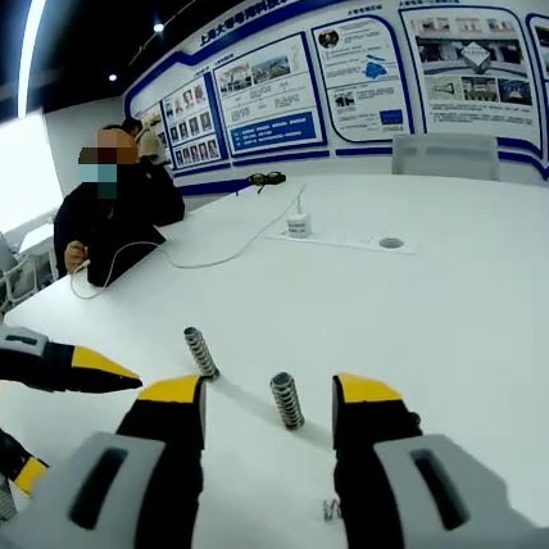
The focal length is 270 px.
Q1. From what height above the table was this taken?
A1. ~18.9 cm

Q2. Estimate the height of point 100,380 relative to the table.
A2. ~8.6 cm

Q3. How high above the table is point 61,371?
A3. ~10.0 cm

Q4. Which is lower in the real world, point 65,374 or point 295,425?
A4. point 295,425

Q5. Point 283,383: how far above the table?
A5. ~5.7 cm

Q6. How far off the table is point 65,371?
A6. ~10.0 cm

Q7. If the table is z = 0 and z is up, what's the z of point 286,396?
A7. ~4.5 cm

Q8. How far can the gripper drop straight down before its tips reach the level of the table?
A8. ~8.3 cm

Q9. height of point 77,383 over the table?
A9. ~8.9 cm

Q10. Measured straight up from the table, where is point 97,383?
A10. ~8.5 cm

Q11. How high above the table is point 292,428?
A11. ~0.0 cm

